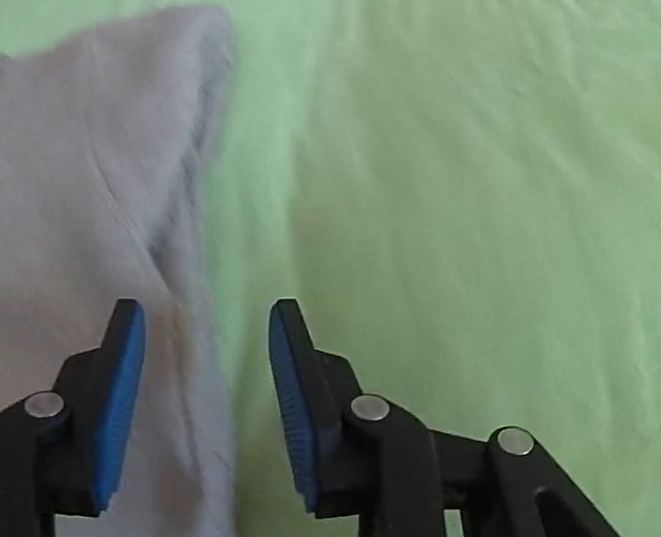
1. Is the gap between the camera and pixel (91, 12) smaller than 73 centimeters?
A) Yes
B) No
A
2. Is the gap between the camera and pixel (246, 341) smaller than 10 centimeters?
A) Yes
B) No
B
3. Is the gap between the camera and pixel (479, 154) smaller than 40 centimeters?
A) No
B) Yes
B
